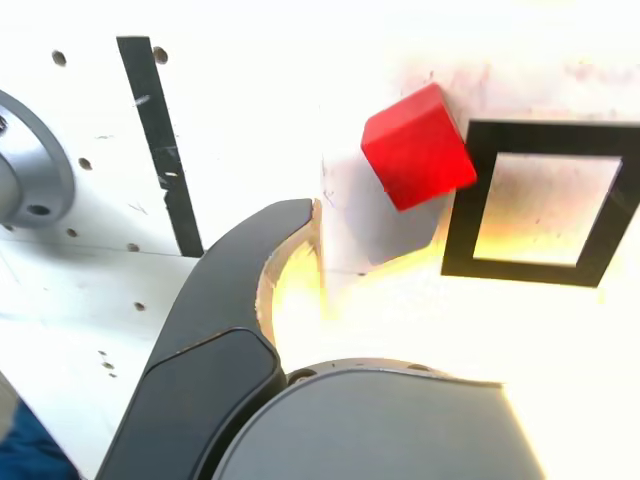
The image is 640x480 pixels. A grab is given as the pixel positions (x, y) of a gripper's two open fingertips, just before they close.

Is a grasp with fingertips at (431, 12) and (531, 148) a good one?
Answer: No

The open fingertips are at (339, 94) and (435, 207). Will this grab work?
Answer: Yes

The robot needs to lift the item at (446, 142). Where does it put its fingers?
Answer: [[363, 165], [477, 110]]

